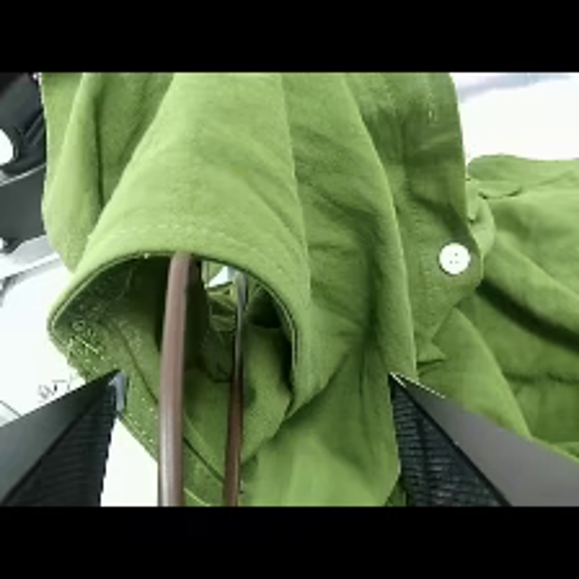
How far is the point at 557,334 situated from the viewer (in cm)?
34.2

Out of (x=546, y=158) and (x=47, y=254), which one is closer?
(x=546, y=158)

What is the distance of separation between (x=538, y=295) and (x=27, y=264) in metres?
0.51

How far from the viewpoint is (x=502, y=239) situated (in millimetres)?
405

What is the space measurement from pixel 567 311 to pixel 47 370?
1.346 feet

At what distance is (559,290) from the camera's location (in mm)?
348

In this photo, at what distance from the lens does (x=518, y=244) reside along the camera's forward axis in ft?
1.32

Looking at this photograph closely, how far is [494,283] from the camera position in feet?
1.24

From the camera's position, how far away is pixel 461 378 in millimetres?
326

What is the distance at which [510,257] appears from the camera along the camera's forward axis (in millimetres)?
382

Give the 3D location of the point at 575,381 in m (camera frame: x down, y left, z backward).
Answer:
(0.033, -0.179, -0.329)

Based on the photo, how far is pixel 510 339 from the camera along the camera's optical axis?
14.05 inches

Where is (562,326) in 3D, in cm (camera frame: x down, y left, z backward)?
(0.3, -17.7, -33.8)

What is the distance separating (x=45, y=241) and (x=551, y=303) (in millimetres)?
517

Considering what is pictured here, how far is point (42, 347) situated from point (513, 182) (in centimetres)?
43.0

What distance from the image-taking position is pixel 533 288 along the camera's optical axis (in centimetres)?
35.8

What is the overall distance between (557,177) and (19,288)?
0.52m

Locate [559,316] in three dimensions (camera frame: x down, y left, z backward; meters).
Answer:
(-0.003, -0.176, -0.340)

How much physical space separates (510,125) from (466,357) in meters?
0.26

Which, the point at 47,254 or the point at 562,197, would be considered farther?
the point at 47,254
